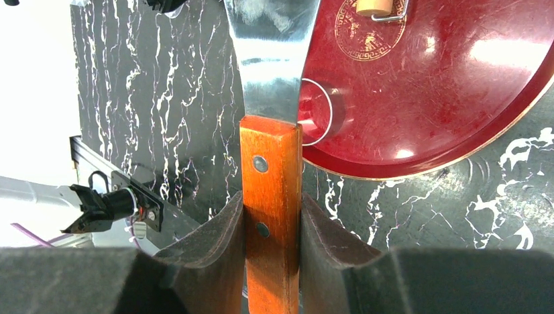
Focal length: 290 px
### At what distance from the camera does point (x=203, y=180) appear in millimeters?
about 486 millimeters

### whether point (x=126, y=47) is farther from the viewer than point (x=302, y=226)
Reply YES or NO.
YES

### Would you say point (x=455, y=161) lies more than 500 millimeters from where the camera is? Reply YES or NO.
NO

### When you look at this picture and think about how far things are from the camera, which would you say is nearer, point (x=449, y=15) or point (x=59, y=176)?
point (x=449, y=15)

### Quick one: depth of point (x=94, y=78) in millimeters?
about 649 millimeters

